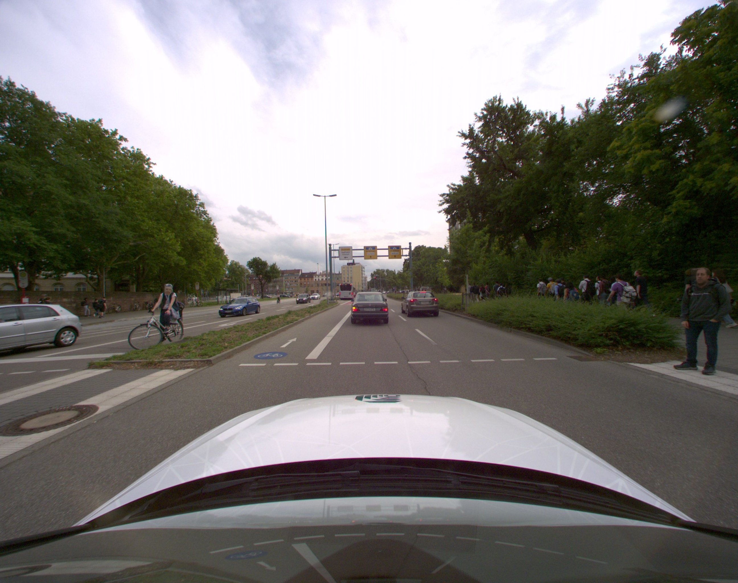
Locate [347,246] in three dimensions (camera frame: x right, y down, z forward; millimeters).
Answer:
(-3477, -5656, 36386)

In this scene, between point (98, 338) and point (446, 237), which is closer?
point (98, 338)

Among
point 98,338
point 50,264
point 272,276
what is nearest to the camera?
point 98,338

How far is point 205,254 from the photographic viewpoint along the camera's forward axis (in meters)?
34.1

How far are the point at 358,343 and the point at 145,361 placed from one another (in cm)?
476

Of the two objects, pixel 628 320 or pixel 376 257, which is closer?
pixel 628 320

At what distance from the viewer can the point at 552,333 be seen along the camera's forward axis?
729 cm

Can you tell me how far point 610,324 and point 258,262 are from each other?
7330 cm

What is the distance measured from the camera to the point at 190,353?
635 centimetres

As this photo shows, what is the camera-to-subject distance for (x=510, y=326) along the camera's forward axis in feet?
32.0

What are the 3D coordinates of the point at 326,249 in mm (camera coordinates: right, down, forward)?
(-5354, -4478, 31023)

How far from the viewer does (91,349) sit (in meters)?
8.09

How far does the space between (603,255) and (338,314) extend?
14.7 m

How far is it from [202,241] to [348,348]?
1255 inches

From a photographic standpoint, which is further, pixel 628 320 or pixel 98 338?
pixel 98 338

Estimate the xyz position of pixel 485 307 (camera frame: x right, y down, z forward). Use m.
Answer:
(4.66, 0.74, 11.62)

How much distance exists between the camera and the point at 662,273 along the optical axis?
1174cm

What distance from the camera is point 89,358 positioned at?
659 cm

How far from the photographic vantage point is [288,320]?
13057 millimetres

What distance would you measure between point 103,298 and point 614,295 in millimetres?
32512

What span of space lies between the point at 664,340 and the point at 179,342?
12.0m

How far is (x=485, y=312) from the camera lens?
11.2 metres

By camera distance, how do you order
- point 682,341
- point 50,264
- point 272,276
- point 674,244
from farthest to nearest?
point 272,276
point 50,264
point 674,244
point 682,341
